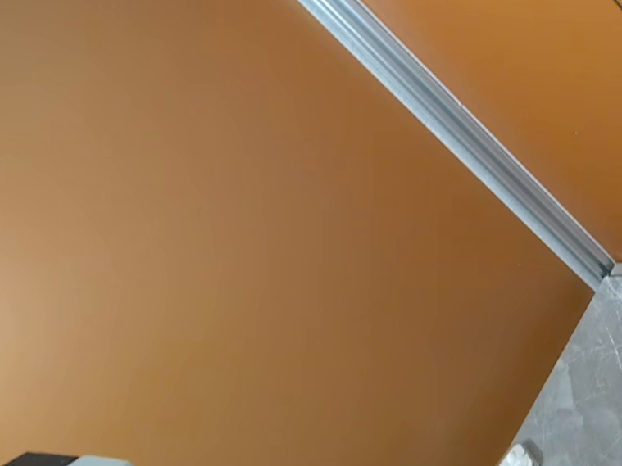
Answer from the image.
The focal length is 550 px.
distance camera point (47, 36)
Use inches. 27.9 inches.
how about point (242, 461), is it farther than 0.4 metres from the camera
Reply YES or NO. YES.
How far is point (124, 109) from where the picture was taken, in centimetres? 71.7 centimetres.
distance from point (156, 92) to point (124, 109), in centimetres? 3.8 centimetres.
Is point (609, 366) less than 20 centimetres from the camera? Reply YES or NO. NO.
